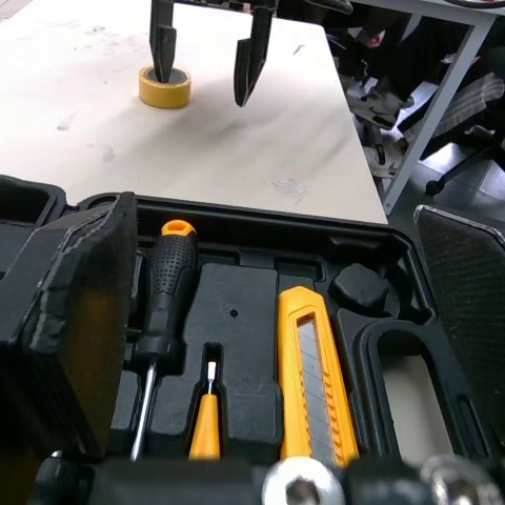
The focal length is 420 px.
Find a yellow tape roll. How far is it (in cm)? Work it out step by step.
Position in the image: (162, 95)
Endpoints: (139, 87), (189, 87)
Span in pixels = 189 - 139 = 50 px
Physical span ≈ 4.5 cm
Depth = focal length × physical span / span in pixels = 420 × 4.5 / 50 = 37.8 cm
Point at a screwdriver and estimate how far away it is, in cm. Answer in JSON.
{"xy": [172, 260], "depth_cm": 20.2}
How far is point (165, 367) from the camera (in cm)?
17.0
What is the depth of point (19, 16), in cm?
50.3
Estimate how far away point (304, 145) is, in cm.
36.7
